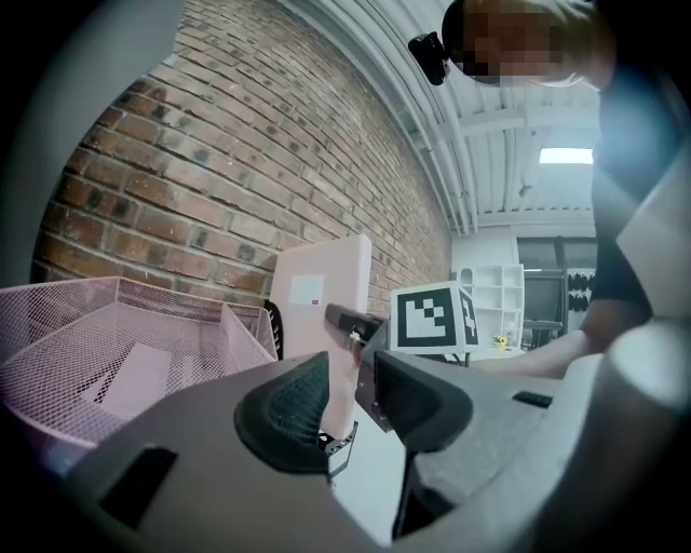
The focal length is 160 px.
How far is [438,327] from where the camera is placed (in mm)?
123

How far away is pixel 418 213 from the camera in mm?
1203

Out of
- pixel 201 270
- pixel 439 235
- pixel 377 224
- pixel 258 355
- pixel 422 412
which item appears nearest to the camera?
pixel 422 412

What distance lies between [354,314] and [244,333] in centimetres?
13.2

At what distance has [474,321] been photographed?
0.143 metres

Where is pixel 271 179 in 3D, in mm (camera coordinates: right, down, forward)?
(-199, -242, 371)

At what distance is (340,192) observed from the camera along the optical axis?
1.842 ft

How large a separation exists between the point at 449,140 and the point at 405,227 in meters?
1.090

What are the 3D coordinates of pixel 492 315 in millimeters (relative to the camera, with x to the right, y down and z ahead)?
(2078, 630, 1832)

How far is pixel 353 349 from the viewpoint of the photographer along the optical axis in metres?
0.207

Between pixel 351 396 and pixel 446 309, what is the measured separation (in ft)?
0.569

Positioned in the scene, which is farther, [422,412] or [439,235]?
[439,235]

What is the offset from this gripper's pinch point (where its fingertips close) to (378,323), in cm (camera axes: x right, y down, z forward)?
(2.5, 0.2, 5.8)

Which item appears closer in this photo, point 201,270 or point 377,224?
point 201,270

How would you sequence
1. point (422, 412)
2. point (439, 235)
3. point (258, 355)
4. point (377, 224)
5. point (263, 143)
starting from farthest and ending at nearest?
point (439, 235)
point (377, 224)
point (263, 143)
point (258, 355)
point (422, 412)

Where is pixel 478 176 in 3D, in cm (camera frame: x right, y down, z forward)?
(172.9, -126.0, 161.4)

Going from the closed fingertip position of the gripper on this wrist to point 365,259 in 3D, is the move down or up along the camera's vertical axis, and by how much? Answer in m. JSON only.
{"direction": "up", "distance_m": 0.073}

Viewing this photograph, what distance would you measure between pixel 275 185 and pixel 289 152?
123 mm

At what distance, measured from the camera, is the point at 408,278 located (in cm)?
103.7

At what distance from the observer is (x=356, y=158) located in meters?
0.629

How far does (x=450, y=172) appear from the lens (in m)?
1.335

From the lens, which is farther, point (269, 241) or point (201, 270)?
point (269, 241)

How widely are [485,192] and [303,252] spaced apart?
282.1 centimetres

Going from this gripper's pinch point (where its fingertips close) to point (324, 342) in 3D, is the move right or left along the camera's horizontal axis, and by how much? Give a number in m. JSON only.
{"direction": "left", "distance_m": 0.043}

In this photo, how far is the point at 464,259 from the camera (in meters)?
2.401

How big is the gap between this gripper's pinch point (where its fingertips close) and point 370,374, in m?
0.077

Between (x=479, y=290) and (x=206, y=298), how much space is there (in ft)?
9.462
